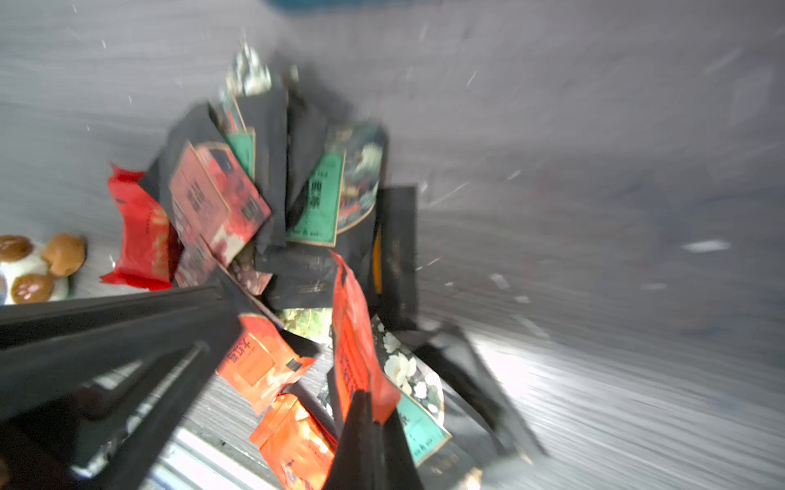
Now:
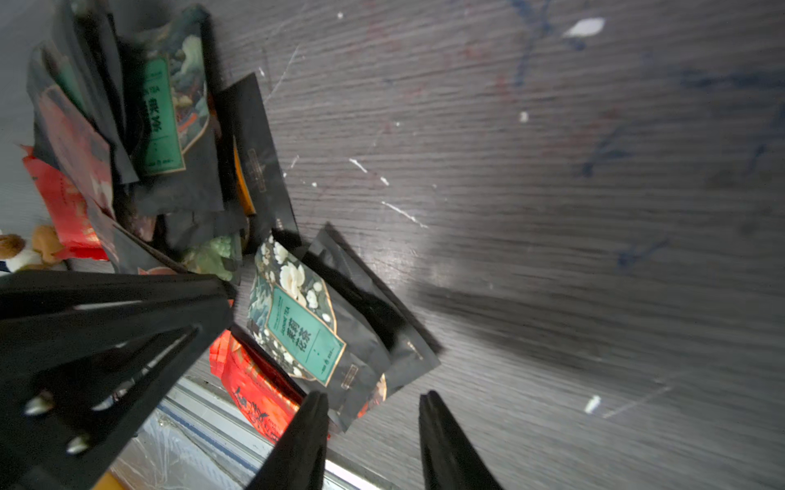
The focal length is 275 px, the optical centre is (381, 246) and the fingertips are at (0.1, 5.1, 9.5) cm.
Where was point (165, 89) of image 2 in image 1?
[334, 178]
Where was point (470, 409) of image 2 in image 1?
out of view
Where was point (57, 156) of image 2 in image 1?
[170, 192]
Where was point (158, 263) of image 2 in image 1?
[257, 313]
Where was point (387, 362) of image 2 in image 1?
[492, 456]
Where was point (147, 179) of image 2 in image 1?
[287, 244]
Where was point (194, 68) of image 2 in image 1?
[367, 170]
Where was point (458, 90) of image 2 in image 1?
[604, 255]
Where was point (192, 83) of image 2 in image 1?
[362, 180]
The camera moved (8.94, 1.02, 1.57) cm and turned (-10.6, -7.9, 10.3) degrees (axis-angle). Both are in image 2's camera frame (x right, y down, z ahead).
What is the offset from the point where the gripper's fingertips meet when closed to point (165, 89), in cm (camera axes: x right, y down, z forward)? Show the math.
In image 1: (334, 178)
Lens distortion: small
With the camera's turn undone = (334, 178) rotated by (10.6, 7.9, -10.3) degrees = (354, 129)
Disparity in x = 354 − 165 = 189 px
Pixels from centre = 354 − 381 = -27 px
Depth = (focal length × move right − pixels from centre × move ahead) ÷ disparity = (275 × 8.94 − (-27) × 1.57) ÷ 189 = (2458.5 − (-42.39)) ÷ 189 = 2500.89 ÷ 189 = 13.2 cm
Right of the camera ≈ -10.4 cm
Down from the camera ≈ -7.0 cm
From the fingertips = (right, down, depth) − fingertips = (-10.4, -7.0, 13.2) − (0.1, 5.1, 9.5) = (-10.5, -12.1, 3.7) cm
Between the fingers? no
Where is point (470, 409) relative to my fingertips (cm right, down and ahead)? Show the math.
In image 1: out of view, so can't triangulate
Estimated depth ≈ 12.6 cm
Right of the camera ≈ 4.1 cm
Down from the camera ≈ 7.0 cm
From the fingertips = (right, down, depth) − fingertips = (4.1, 7.0, 12.6) − (0.1, 5.1, 9.5) = (4.0, 1.9, 3.1) cm
Between the fingers? no
